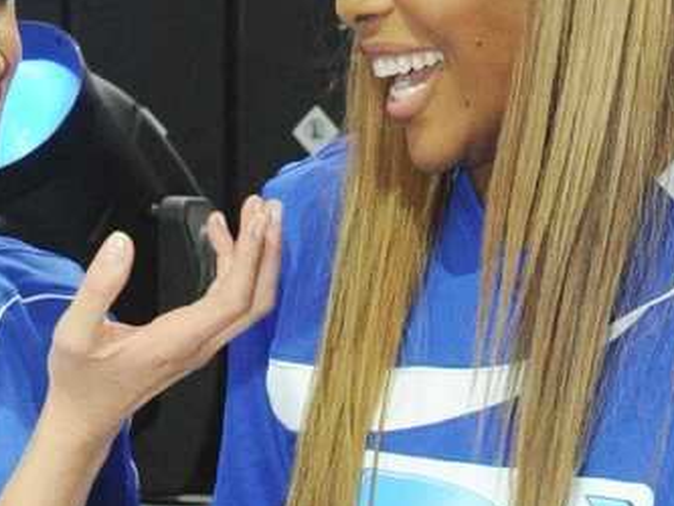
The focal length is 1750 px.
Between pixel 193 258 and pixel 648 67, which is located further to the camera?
pixel 193 258

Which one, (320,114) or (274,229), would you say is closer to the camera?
(274,229)

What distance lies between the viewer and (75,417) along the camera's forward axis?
1151 millimetres

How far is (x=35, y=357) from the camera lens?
4.80ft

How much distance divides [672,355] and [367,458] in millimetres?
253

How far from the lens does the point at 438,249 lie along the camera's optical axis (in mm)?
1439

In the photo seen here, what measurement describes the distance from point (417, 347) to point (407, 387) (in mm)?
35

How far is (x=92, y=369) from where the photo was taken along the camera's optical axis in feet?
3.72

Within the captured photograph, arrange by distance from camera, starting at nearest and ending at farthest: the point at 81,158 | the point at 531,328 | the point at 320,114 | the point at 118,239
1. the point at 118,239
2. the point at 531,328
3. the point at 81,158
4. the point at 320,114

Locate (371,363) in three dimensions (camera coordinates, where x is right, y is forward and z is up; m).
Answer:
(0.03, 1.39, -0.09)

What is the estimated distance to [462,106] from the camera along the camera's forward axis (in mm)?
1323

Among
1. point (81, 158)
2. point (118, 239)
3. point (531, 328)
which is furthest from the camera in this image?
point (81, 158)

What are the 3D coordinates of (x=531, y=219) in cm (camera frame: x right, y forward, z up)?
(14, 131, 2)

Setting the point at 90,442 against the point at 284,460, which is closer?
the point at 90,442

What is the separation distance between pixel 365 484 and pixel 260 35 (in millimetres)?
3166

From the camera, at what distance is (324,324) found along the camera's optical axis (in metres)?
1.45

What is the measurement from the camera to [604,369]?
132cm

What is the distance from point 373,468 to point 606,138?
1.03 ft

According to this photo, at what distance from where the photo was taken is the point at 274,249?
1193 mm

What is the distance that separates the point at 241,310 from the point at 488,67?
29 centimetres

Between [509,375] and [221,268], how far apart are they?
27 cm

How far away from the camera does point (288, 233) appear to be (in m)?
1.52

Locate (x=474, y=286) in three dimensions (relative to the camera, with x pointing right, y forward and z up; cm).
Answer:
(11, 140, -3)
